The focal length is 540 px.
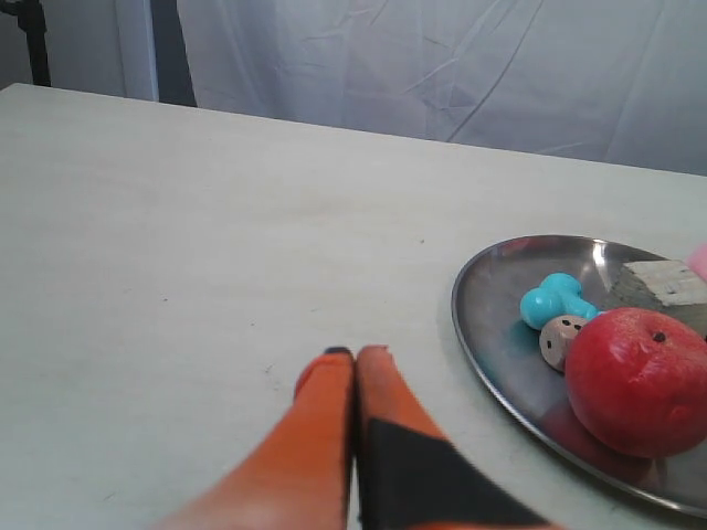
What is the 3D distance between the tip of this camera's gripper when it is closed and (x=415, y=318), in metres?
0.284

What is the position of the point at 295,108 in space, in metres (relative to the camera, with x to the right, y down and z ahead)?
(-0.084, -0.199, 0.821)

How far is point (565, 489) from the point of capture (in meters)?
0.293

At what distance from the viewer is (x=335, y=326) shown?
1.252 ft

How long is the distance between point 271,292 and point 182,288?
63 mm

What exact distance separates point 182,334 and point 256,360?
54 millimetres

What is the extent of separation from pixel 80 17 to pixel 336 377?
93.3 centimetres

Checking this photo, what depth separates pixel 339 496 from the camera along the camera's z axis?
0.066 metres

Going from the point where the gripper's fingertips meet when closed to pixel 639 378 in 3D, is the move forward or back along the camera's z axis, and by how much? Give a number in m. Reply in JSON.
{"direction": "forward", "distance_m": 0.166}

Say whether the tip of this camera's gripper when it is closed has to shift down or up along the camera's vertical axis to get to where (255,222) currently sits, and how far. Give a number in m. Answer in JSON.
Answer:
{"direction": "up", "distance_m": 0.048}

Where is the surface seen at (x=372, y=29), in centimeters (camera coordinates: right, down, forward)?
(2.9, -28.8, 74.3)

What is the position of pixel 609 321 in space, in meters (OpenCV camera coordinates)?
(0.149, 0.047, 0.316)

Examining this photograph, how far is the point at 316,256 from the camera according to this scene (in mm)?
450

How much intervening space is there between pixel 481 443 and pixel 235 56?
0.661 metres

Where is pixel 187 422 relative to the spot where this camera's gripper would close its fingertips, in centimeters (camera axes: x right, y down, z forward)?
(-9.3, 6.9, 18.4)

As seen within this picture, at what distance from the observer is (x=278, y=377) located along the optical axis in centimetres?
33.8

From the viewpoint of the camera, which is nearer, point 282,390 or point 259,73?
point 282,390

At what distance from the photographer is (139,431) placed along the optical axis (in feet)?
0.970

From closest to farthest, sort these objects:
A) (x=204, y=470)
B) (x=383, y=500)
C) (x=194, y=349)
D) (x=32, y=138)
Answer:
(x=383, y=500) < (x=204, y=470) < (x=194, y=349) < (x=32, y=138)

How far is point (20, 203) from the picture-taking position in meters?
0.459

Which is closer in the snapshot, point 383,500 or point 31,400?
point 383,500

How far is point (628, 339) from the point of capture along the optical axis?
0.299 meters

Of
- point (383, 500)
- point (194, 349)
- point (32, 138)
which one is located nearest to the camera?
point (383, 500)

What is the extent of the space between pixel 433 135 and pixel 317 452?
0.781 m

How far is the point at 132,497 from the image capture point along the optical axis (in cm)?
26.5

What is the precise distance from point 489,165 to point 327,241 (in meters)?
0.279
